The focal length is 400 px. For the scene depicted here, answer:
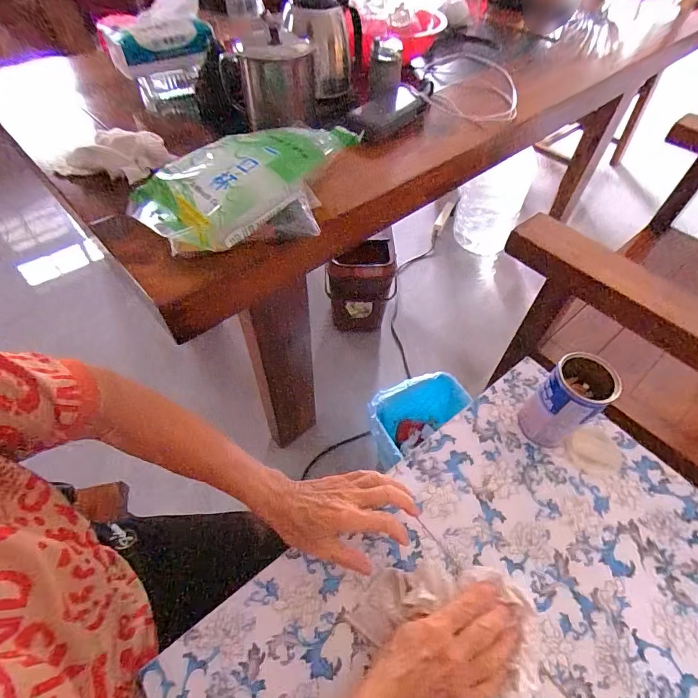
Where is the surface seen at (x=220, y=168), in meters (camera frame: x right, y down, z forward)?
(-0.144, -0.202, 0.451)

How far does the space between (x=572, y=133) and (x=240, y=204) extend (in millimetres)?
2234

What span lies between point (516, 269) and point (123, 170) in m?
1.489

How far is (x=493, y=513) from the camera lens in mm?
466

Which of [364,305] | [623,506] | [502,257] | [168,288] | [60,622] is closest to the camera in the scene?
[60,622]

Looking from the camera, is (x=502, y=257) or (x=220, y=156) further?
(x=502, y=257)

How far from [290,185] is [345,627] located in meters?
0.462

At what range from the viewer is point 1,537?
24.0cm

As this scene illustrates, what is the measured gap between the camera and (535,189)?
236.2 cm

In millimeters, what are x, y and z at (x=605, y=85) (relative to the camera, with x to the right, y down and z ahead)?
(554, -569, 867)

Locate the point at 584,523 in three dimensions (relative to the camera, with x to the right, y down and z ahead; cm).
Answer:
(27.1, 20.1, 46.2)

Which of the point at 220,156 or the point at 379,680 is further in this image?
the point at 220,156

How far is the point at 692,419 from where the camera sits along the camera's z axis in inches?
27.89

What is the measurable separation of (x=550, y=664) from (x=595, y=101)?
1.041 metres

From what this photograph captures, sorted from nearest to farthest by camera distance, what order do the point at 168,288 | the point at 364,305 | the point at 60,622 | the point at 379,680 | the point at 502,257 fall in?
1. the point at 60,622
2. the point at 379,680
3. the point at 168,288
4. the point at 364,305
5. the point at 502,257

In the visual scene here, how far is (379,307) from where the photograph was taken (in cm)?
121.6

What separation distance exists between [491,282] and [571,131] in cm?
102.6

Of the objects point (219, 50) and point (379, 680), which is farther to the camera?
point (219, 50)

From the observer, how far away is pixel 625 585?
425 mm

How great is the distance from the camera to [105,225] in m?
0.503

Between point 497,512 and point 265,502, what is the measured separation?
268 millimetres

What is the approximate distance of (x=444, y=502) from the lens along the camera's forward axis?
472 mm

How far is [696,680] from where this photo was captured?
381 mm
